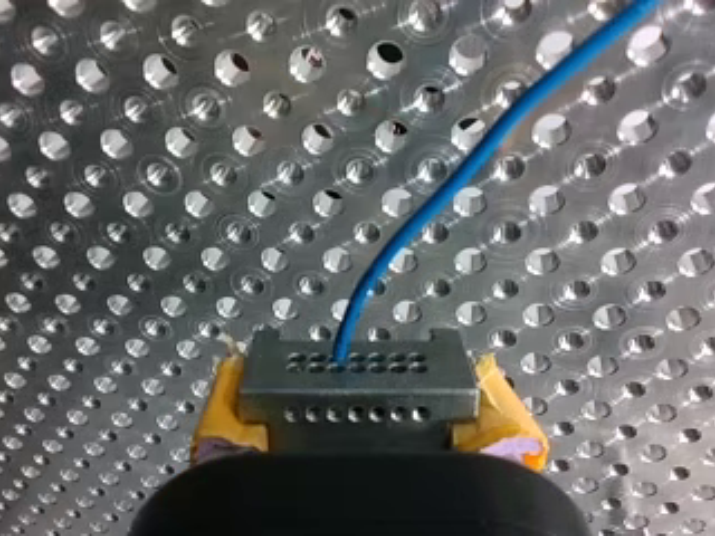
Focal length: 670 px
How much is the distance from the spot at x=186, y=461 to the spot at x=664, y=217?
A. 32 cm B. 21 cm
Answer: B.
Estimate the extra distance from the camera to the table at x=36, y=224 compared with the spot at x=329, y=43.
A. 1 cm B. 10 cm C. 3 cm D. 5 cm
Answer: D.
Is the spot at x=664, y=217 at less than 30 cm from the camera?
A. Yes B. No
Answer: A.
Estimate depth: the spot at x=153, y=450.
A. 28 cm B. 45 cm
Answer: A.
depth of the spot at x=432, y=244
A. 3 cm B. 20 cm C. 10 cm D. 5 cm
Answer: B.
What's the depth of the spot at x=186, y=461 in this frame?
A. 45 cm B. 28 cm C. 17 cm D. 11 cm
Answer: B.
What's the distance to the spot at x=510, y=378 from the camera position?
A. 32 cm B. 23 cm
Answer: B.
What's the distance from my viewpoint to the spot at x=539, y=394?
A. 13 cm B. 39 cm C. 23 cm
Answer: C.
